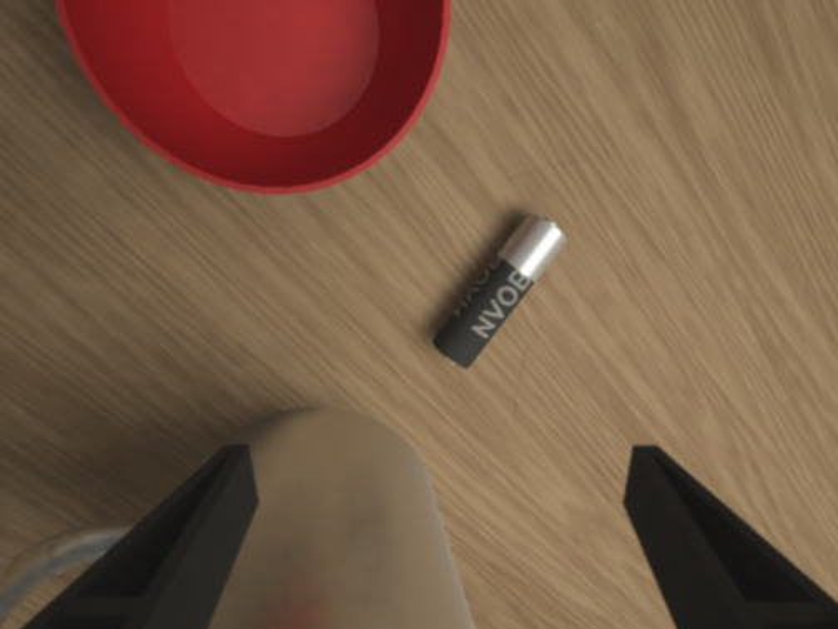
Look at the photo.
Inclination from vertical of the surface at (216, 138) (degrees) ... 31
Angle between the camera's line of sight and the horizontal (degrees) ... 70
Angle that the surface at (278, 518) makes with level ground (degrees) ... 90
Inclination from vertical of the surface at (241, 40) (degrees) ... 90
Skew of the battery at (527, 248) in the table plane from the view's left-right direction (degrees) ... 54
